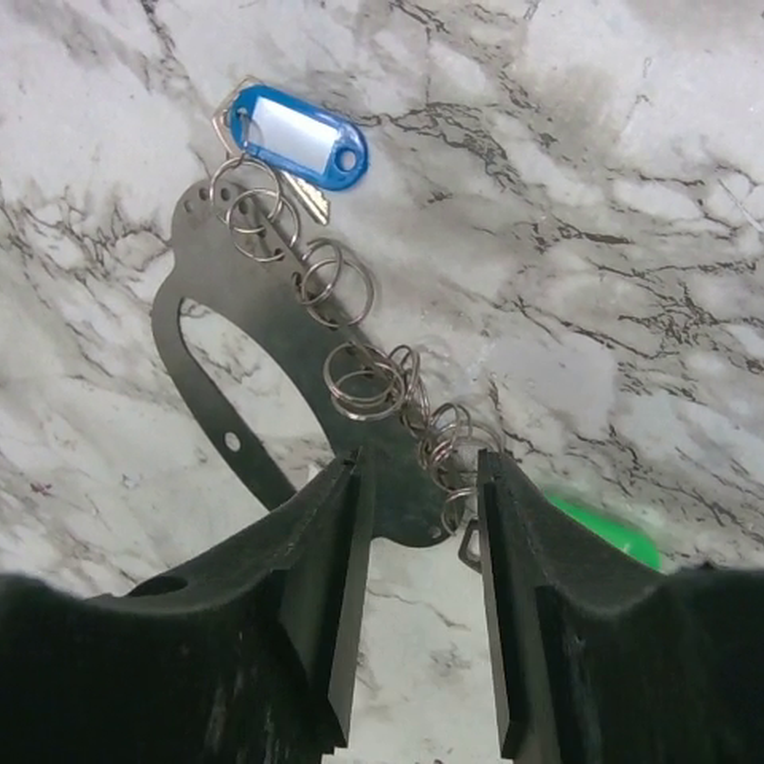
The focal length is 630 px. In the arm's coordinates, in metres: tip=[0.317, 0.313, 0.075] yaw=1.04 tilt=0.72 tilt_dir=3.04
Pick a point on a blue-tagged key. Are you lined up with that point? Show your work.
Blue-tagged key: at (300, 139)
Where the gripper would land, going straight down: (494, 409)
Gap right in the picture: about -0.062 m
Gap up in the picture: about 0.085 m
Picture right, in the arm's axes = (cos(yaw), sin(yaw)) = (cos(1.04), sin(1.04)) = (0.506, 0.862)
Picture up, in the arm's axes = (-sin(yaw), cos(yaw)) = (-0.862, 0.506)
Move = gap right * picture right + gap up * picture up = -0.062 * (0.506, 0.862) + 0.085 * (-0.862, 0.506) = (-0.105, -0.010) m
New position = tip + move = (0.317, 0.313) + (-0.105, -0.010) = (0.212, 0.303) m
Distance to move = sqrt((-0.105)^2 + (-0.010)^2) = 0.105 m
Lined up (within 0.02 m)? 0.105 >= 0.02, so no
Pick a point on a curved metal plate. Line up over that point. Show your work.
Curved metal plate: at (199, 382)
Where the gripper would land, going straight down: (494, 409)
Gap right in the picture: about -0.118 m
Gap up in the picture: about 0.001 m
Picture right, in the arm's axes = (cos(yaw), sin(yaw)) = (cos(1.04), sin(1.04)) = (0.506, 0.862)
Picture up, in the arm's axes = (-sin(yaw), cos(yaw)) = (-0.862, 0.506)
Move = gap right * picture right + gap up * picture up = -0.118 * (0.506, 0.862) + 0.001 * (-0.862, 0.506) = (-0.061, -0.101) m
New position = tip + move = (0.317, 0.313) + (-0.061, -0.101) = (0.256, 0.212) m
Distance to move = sqrt((-0.061)^2 + (-0.101)^2) = 0.118 m
Lined up already (within 0.02 m)? 0.118 >= 0.02, so no
